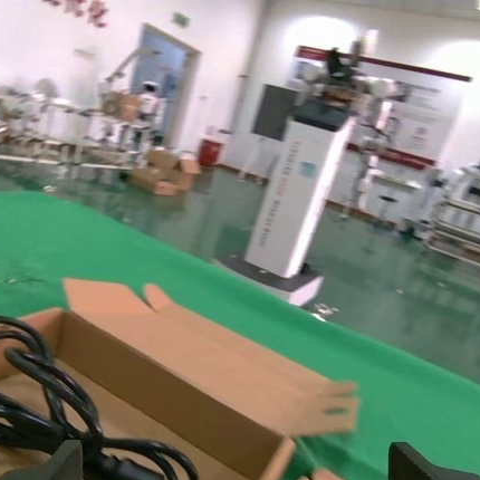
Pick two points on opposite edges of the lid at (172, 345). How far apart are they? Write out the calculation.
Real size ≈ 28.6 cm
Edge pixels: (67, 296), (345, 426)
Size in the image = √((345 - 67)² + (426 - 296)²) = 307 px
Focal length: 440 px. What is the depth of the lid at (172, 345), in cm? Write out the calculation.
Distance = focal length · real size / size in the image = 440 · 28.6 / 307 = 41.0 cm
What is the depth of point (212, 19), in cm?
594.9
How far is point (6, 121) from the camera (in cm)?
434.2
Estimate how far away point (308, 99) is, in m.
2.37
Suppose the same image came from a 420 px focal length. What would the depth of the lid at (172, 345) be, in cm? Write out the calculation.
Distance = focal length · real size / size in the image = 420 · 28.6 / 307 = 39.1 cm
